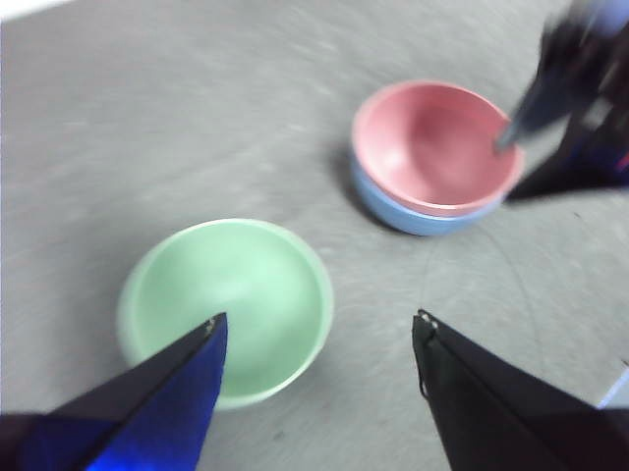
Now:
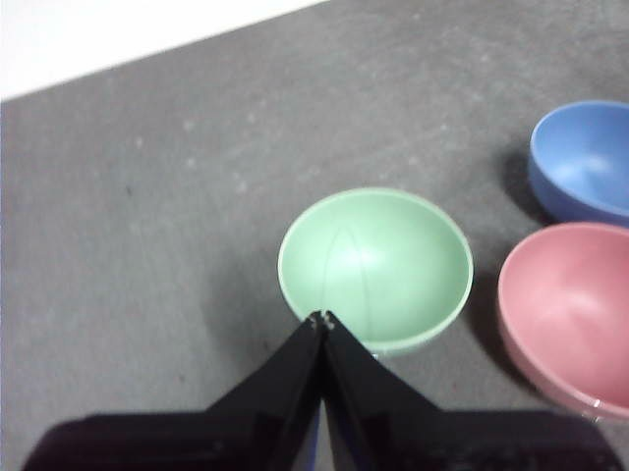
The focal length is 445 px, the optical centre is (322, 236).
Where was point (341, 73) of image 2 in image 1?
[181, 64]
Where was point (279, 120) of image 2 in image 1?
[113, 126]
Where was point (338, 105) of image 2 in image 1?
[181, 104]
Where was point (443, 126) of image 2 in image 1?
[294, 125]
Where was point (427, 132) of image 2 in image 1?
[278, 133]
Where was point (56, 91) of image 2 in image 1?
out of view
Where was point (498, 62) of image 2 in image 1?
[343, 50]
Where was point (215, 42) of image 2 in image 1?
[24, 27]
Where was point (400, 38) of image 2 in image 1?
[242, 21]
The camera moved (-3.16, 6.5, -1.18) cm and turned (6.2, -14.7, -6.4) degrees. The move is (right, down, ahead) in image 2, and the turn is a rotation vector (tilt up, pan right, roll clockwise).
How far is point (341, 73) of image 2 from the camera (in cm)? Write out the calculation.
Match in image 1: (181, 64)
Lens distortion: small
With the camera's turn undone = (181, 64) rotated by (-6.2, 14.7, 6.4) degrees = (318, 116)
Disparity in y = 116 - 73 = 43 px
Pixels from centre = 116 - 236 = -120 px
Depth = (focal length * move down - pixels from centre * move ahead) / disparity = (445 * 6.5 - (-120) * (-1.18)) / 43 = (2892.5 - 141.6) / 43 = 2750.9 / 43 = 64.0 cm
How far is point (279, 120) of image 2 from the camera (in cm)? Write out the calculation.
Match in image 1: (113, 126)
Lens distortion: small
With the camera's turn undone = (113, 126) rotated by (-6.2, 14.7, 6.4) degrees = (252, 168)
Disparity in y = 168 - 120 = 48 px
Pixels from centre = 168 - 236 = -68 px
Depth = (focal length * move down - pixels from centre * move ahead) / disparity = (445 * 6.5 - (-68) * (-1.18)) / 48 = (2892.5 - 80.24) / 48 = 2812.26 / 48 = 58.6 cm
